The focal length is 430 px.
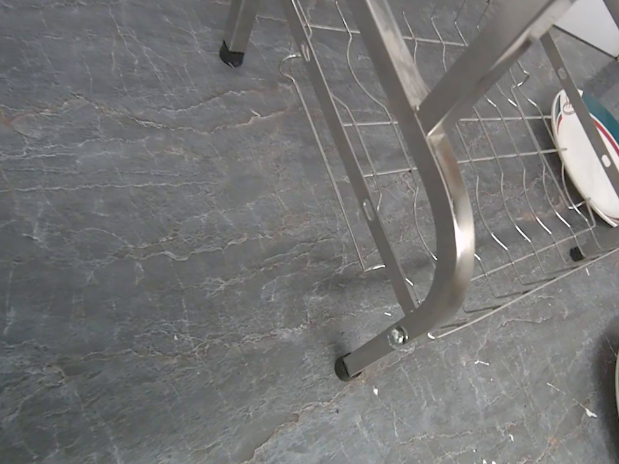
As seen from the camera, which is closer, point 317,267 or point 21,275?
point 21,275

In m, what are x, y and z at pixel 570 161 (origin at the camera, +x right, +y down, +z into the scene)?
(0.320, -0.082, 0.472)

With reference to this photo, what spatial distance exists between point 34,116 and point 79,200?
50 mm

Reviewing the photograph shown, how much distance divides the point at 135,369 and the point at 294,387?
8.3 centimetres

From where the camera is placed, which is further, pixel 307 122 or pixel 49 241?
pixel 307 122

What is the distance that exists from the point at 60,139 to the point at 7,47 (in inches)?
2.21

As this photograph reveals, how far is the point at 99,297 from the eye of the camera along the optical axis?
25.2 cm

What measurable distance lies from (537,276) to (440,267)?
273 mm

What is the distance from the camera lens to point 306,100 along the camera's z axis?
1.181 ft

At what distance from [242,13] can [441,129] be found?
0.643ft

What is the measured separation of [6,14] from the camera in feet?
0.980

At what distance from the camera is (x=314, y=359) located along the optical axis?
27.5 cm

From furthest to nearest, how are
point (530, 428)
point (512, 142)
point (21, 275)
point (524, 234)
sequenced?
point (512, 142)
point (524, 234)
point (530, 428)
point (21, 275)

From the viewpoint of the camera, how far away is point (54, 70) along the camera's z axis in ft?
0.967

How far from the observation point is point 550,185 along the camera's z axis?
45.2 cm

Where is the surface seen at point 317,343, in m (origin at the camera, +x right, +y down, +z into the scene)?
(0.008, 0.068, 0.280)

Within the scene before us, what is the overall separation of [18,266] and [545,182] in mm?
458

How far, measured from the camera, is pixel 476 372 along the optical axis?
313 mm

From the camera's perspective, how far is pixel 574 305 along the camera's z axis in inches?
15.36

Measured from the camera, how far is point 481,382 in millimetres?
311

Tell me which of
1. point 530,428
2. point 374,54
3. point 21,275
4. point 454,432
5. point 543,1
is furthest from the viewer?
point 530,428

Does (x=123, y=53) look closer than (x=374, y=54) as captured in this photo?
No

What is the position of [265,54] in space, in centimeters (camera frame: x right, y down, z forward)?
(-2.9, -12.8, 36.1)
